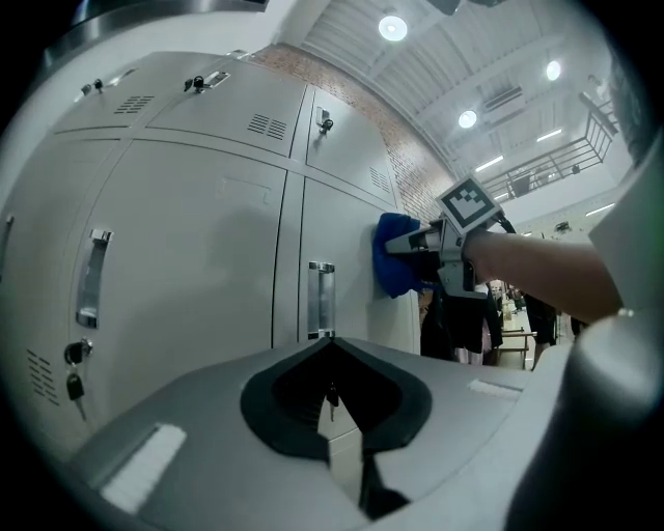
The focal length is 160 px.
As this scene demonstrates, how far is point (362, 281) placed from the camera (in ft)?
0.84

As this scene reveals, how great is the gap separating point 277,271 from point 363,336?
16.4 centimetres

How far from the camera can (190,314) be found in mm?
122

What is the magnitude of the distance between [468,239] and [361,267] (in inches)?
6.46

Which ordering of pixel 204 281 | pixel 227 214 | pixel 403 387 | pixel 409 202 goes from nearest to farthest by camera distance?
pixel 403 387
pixel 204 281
pixel 227 214
pixel 409 202

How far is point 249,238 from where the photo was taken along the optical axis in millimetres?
174

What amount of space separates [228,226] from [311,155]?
21.0 centimetres

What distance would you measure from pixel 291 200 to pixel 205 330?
0.644 ft

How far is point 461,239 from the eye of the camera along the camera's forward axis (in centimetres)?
16.3

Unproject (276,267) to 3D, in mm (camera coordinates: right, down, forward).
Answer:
(-69, 4, 185)

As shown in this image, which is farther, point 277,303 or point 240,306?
point 277,303

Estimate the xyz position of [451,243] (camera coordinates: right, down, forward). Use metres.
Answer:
(0.153, -0.027, 0.172)

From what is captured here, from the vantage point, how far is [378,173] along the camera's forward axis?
0.38 meters

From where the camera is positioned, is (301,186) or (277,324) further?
(301,186)

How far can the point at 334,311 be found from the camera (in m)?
0.21

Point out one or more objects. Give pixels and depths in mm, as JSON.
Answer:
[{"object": "metal handle", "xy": [322, 302], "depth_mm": 207}]

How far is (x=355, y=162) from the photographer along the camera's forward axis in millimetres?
335

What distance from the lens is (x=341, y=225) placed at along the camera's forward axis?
0.26 meters
